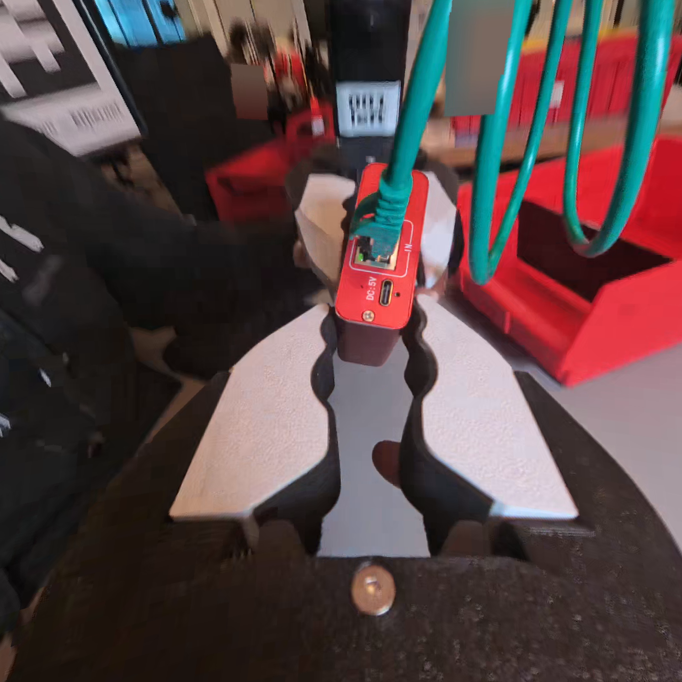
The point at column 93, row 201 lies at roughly 37.2 centimeters from the camera.
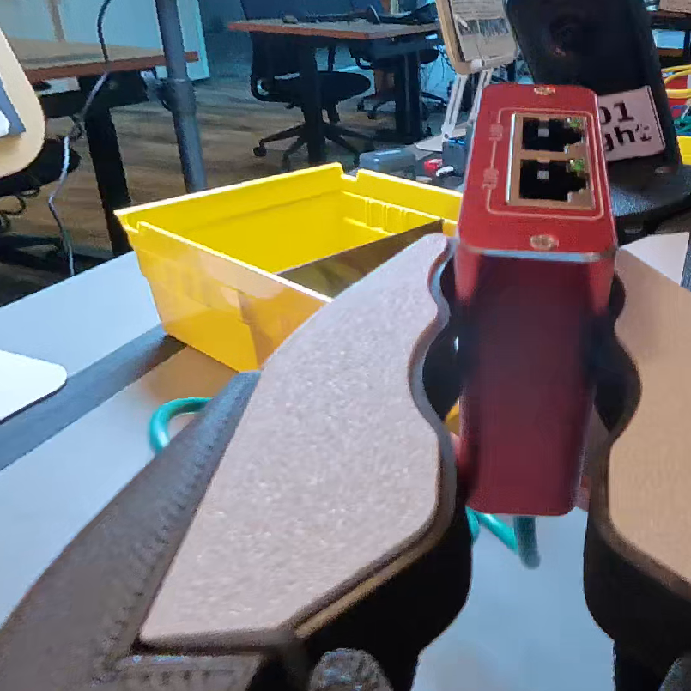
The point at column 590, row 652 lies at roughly 29.8 centimeters from the camera.
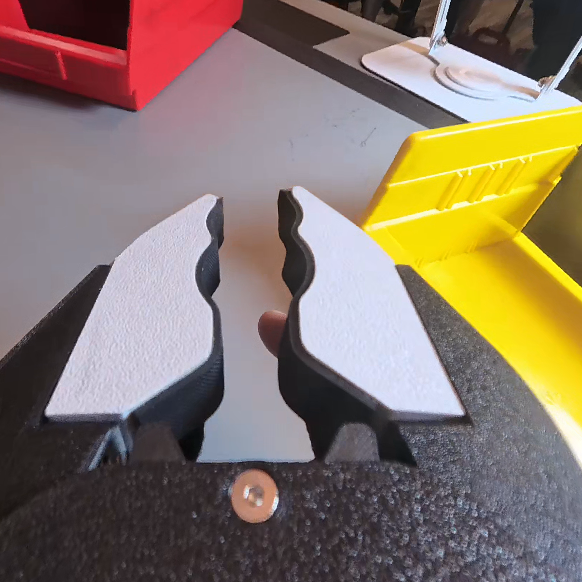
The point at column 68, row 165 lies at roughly 26.5 centimeters from the camera.
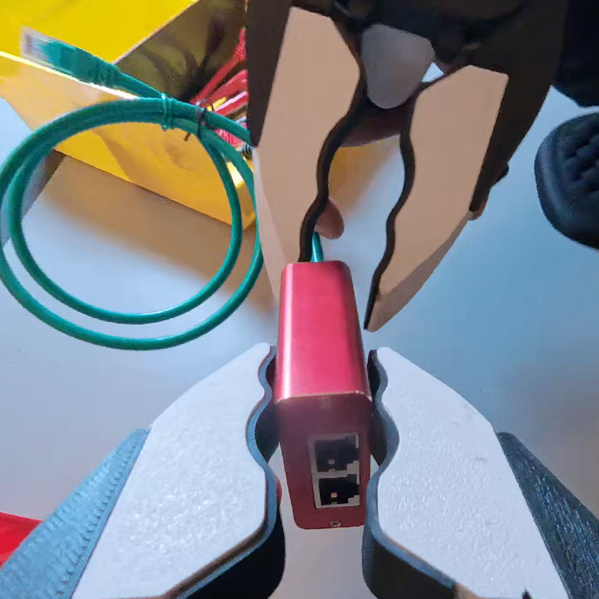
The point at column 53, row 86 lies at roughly 36.4 centimeters from the camera.
